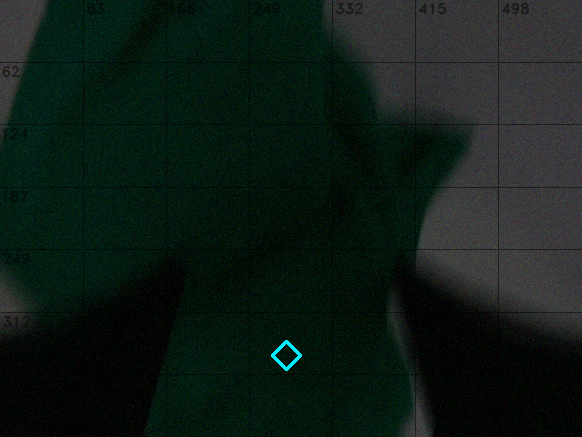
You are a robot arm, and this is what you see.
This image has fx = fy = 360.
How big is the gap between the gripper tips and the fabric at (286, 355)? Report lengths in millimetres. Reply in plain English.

Something like 35mm.

